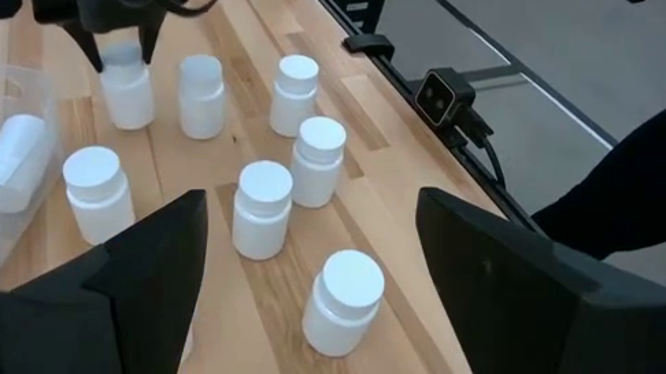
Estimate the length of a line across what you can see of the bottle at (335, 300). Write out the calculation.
Real span ~ 3.8 cm
Edge pixels: (311, 292), (374, 314)
Span in the image = sqrt((374 - 311)**2 + (314 - 292)**2) = 67 px
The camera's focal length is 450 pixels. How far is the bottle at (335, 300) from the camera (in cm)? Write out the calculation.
Depth = focal length * real span / span in the image = 450 * 3.8 / 67 = 25.5 cm
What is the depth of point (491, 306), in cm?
7.6
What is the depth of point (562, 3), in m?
2.749
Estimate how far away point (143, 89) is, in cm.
37.6
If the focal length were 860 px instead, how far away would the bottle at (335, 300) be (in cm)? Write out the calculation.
Depth = focal length * real span / span in the image = 860 * 3.8 / 67 = 48.8 cm
